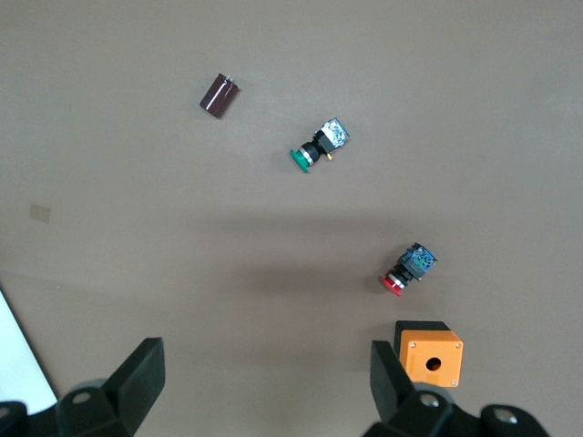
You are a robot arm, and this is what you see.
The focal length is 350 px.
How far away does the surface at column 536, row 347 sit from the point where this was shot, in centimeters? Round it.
56 centimeters from the camera.

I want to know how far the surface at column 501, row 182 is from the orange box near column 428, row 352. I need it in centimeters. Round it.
Best guess: 27 centimeters.

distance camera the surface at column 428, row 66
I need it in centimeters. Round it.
Approximately 48 centimeters.

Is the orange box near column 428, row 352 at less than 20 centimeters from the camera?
no

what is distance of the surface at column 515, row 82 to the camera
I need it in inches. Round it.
Roughly 19 inches from the viewpoint.

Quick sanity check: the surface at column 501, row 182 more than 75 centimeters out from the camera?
no

